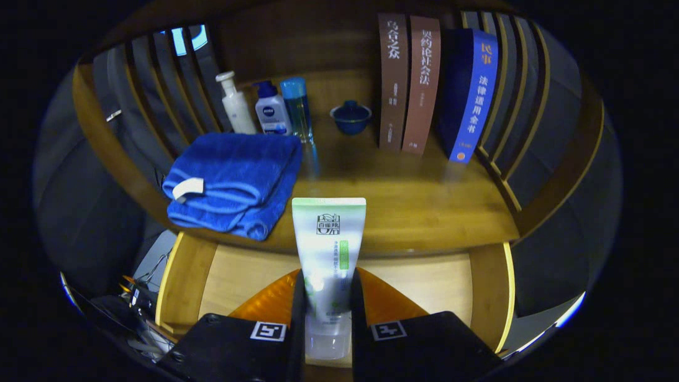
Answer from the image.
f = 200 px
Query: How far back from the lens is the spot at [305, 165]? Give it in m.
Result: 0.322
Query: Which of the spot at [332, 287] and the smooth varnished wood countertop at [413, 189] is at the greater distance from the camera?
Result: smooth varnished wood countertop at [413, 189]
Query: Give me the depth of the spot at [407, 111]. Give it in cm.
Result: 26.9
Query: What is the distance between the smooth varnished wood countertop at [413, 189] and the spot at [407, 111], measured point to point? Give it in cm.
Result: 13.3
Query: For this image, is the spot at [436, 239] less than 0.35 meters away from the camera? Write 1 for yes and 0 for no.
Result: 1
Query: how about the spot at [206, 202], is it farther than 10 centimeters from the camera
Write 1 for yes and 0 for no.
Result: 1
